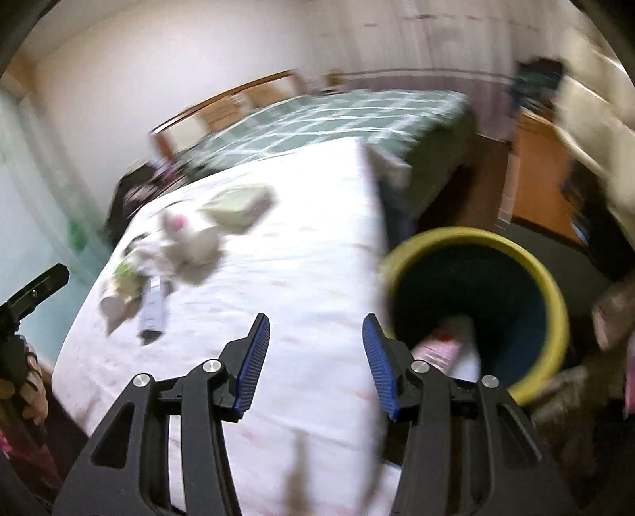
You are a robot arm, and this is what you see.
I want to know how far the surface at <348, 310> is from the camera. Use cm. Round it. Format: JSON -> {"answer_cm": 20}
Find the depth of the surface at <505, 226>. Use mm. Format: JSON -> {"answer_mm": 462}
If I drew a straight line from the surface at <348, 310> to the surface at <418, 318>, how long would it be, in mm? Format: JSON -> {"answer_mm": 196}
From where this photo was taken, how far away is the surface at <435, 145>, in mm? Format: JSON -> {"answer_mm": 1024}
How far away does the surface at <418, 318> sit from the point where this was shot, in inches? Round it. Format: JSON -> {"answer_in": 13}
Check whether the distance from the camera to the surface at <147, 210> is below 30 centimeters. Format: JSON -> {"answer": false}
